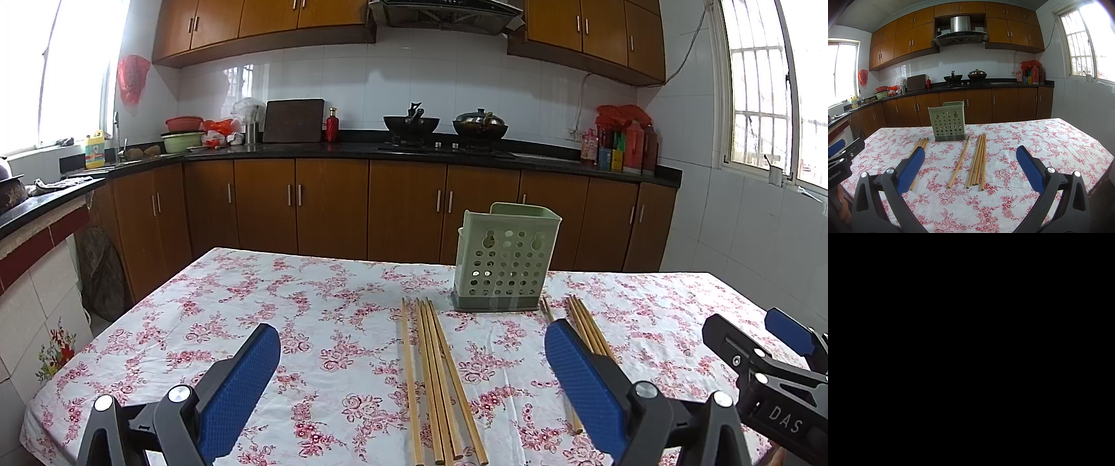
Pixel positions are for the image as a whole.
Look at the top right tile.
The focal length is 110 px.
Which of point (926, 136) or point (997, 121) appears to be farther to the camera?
point (997, 121)

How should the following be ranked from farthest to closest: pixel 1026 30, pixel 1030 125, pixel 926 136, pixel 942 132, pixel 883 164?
1. pixel 1026 30
2. pixel 1030 125
3. pixel 926 136
4. pixel 942 132
5. pixel 883 164

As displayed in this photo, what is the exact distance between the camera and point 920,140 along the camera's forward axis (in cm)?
43.4

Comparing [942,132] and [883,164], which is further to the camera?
[942,132]

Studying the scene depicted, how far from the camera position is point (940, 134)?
0.42m

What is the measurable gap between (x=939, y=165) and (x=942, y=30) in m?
2.33

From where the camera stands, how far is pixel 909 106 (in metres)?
1.52

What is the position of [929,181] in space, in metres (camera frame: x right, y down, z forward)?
(-0.106, 0.163, 0.230)

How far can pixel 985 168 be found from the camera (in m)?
0.28

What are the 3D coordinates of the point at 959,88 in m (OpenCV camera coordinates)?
(-0.158, -0.390, 1.482)

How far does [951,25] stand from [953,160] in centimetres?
201.0

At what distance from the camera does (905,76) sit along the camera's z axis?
1900 mm

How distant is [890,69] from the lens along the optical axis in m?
1.83

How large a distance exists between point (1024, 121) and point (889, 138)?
726 millimetres

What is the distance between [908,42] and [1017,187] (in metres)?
2.21

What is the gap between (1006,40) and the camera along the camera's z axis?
1431 mm

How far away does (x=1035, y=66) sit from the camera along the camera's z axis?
156.1 centimetres
